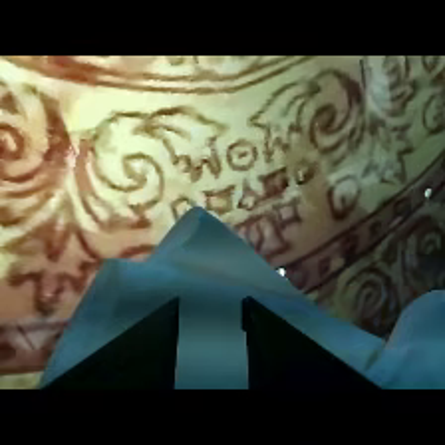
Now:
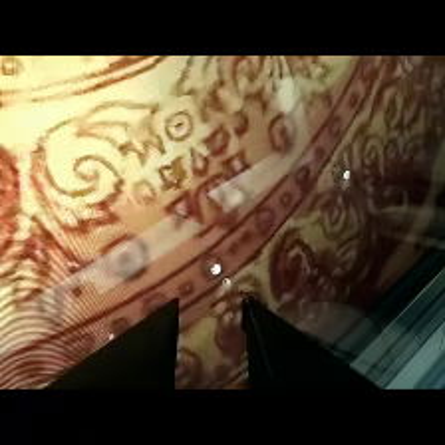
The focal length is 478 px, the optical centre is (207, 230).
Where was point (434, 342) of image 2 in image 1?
out of view
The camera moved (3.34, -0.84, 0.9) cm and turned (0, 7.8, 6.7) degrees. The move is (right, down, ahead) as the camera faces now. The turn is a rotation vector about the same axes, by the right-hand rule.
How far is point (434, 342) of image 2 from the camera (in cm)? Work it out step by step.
Match in image 1: out of view, so can't triangulate
Estimated depth ~ 51.7 cm
